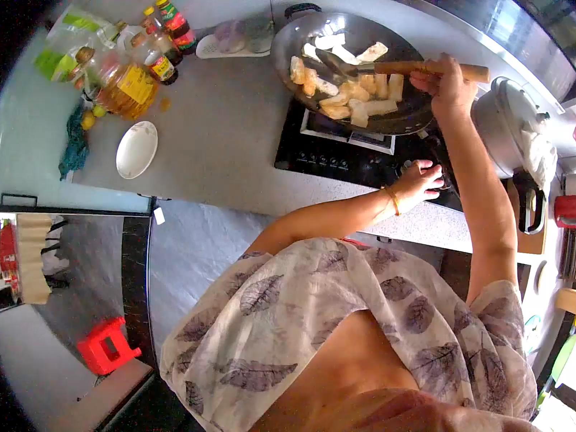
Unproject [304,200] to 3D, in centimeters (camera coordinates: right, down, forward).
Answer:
(3.7, -3.5, 51.0)

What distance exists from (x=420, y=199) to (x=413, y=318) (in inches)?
10.64

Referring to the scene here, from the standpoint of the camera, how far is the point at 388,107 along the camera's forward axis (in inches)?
17.30

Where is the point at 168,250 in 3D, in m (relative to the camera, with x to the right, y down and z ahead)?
(-0.825, 0.220, 1.352)

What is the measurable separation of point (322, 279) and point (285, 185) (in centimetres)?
33.3

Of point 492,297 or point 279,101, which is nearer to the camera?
point 492,297

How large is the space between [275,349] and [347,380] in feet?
0.21

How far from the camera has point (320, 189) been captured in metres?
0.51

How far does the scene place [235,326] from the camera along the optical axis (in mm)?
173

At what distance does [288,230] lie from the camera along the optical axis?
0.34 meters

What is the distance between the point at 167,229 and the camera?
137.0cm

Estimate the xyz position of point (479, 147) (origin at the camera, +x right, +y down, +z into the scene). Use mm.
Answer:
(242, -96, 197)

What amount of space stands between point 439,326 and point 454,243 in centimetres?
47.4

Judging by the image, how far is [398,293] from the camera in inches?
8.26

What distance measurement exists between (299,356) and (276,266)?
0.11m

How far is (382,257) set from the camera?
0.906ft

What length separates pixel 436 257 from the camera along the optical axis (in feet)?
4.07

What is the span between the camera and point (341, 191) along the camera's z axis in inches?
20.13

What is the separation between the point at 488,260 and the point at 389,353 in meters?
0.20
